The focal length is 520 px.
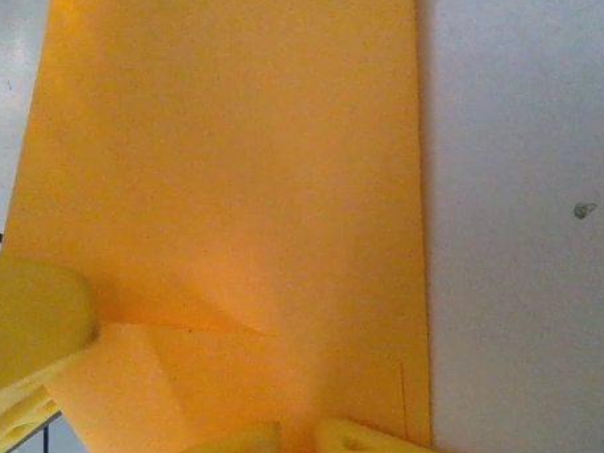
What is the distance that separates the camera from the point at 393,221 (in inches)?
3.19

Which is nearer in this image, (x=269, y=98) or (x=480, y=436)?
(x=480, y=436)

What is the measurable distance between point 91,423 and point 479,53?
0.371 feet

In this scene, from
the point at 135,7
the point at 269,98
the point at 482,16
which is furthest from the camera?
the point at 135,7

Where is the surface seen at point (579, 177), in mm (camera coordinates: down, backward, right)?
(-6, -65, 34)

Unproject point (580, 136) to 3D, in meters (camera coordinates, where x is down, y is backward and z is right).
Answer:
(-0.011, -0.064, 0.034)

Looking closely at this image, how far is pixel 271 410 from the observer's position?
0.326ft

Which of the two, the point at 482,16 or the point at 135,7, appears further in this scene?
the point at 135,7

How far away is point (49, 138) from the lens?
0.141m

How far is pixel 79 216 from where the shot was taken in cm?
13.3

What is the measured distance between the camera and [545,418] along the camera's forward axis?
0.069 meters

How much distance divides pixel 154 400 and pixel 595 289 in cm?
9.3

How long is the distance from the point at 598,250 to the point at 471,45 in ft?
0.103

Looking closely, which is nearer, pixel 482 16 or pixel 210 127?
pixel 482 16

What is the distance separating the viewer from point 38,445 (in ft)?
0.605

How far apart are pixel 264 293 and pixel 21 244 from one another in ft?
0.295

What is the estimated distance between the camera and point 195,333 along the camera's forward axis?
110mm

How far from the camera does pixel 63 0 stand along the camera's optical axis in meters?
0.135

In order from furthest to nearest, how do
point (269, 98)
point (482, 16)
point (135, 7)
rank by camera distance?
point (135, 7), point (269, 98), point (482, 16)

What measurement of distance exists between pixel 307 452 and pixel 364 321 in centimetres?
2.9

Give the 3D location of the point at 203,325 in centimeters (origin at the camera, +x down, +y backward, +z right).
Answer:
(2.1, -11.0, -2.1)

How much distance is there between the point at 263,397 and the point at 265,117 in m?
0.054

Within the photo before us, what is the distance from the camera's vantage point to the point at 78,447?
16.3cm
